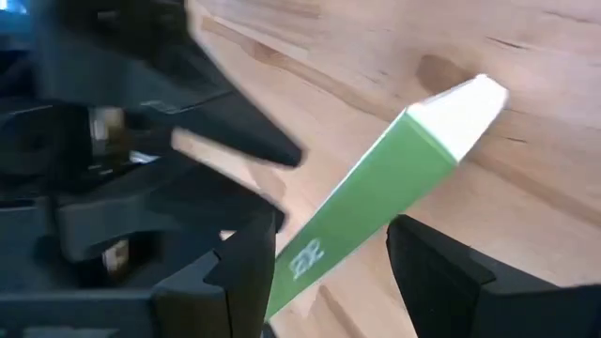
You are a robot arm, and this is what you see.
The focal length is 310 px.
The spot at pixel [432, 29] has a depth from the camera of 14.4 centimeters.
Measured from the camera, the spot at pixel [107, 244] is 11.5 centimeters away.
The image puts the spot at pixel [88, 168] at a depth of 11.3 centimeters.
